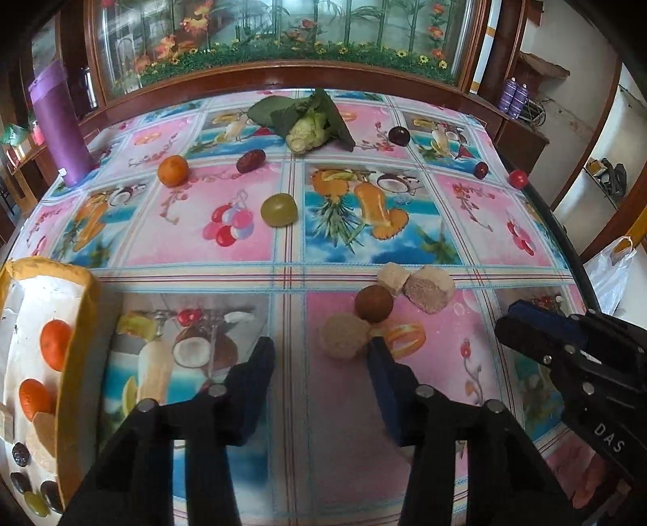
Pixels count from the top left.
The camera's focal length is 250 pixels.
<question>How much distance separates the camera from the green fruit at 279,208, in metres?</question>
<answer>0.164 metres</answer>
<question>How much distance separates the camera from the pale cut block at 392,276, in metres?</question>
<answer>0.137 metres</answer>
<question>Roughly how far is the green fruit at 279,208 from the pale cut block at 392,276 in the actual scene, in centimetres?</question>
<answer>8.7 centimetres</answer>
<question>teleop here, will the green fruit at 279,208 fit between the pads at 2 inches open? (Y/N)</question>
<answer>Y</answer>
